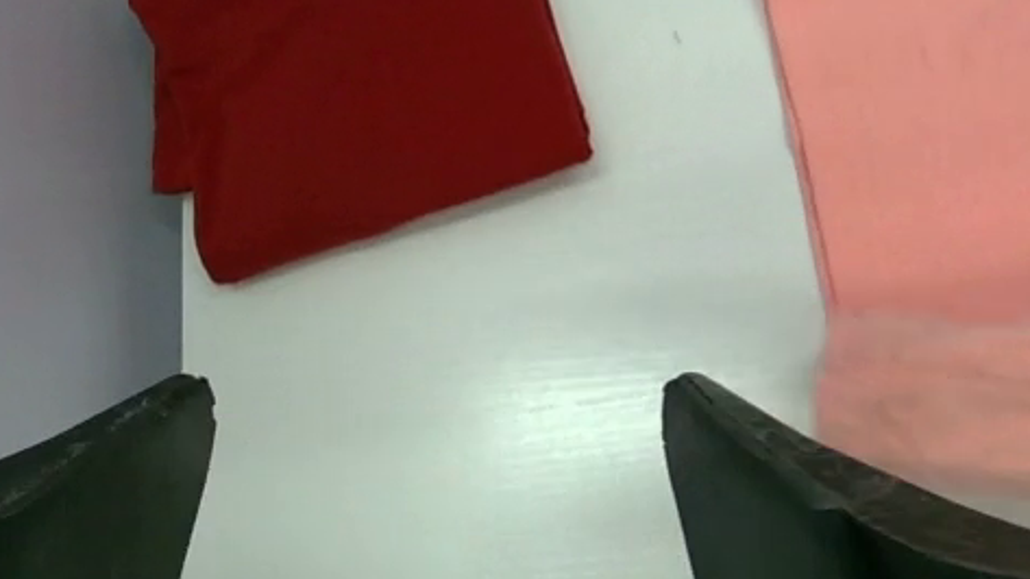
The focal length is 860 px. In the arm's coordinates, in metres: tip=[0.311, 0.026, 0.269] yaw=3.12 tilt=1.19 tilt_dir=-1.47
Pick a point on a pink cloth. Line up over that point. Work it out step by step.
Pink cloth: at (970, 44)
Going straight down, the gripper lands at: (618, 473)
Offset right in the picture ≈ 0.169 m
Offset up in the picture ≈ 0.183 m
Picture right, in the arm's axes = (cos(yaw), sin(yaw)) = (cos(3.12), sin(3.12)) = (-1.000, 0.022)
Picture up, in the arm's axes = (-sin(yaw), cos(yaw)) = (-0.022, -1.000)
Move = offset right · picture right + offset up · picture up = 0.169 · (-1.000, 0.022) + 0.183 · (-0.022, -1.000) = (-0.173, -0.179) m
Target = tip + move = (0.311, 0.026) + (-0.173, -0.179) = (0.138, -0.153) m
Distance to move = √((-0.173)² + (-0.179)²) = 0.249 m
Already lined up (within 0.02 m)? 0.249 ≥ 0.02, so no
